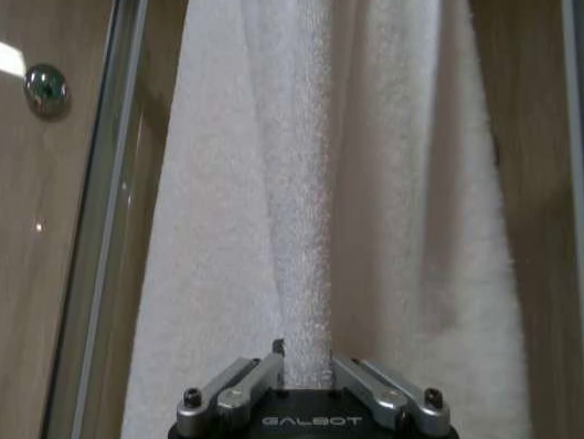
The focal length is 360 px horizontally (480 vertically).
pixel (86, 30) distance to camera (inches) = 31.6
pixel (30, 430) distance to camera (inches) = 26.4
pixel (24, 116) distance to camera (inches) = 29.0
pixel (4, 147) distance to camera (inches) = 28.2
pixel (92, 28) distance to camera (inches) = 31.7
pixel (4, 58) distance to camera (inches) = 28.9
